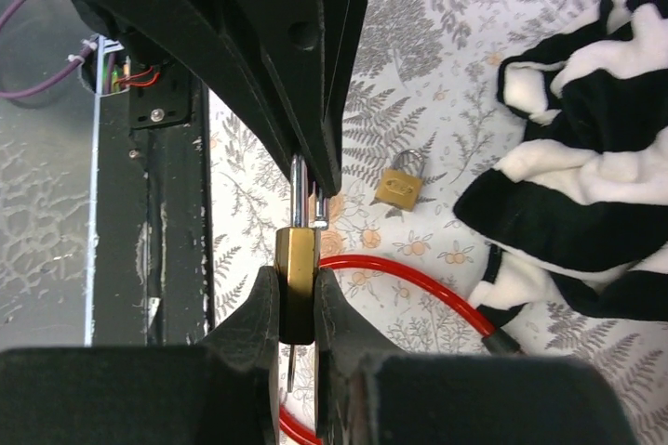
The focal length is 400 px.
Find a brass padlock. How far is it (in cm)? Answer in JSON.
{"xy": [398, 189], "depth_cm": 37.2}
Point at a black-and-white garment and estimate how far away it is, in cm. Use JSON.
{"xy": [579, 203], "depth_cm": 29.1}
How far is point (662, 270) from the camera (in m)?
0.26
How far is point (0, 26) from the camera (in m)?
0.51
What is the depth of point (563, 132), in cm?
31.8
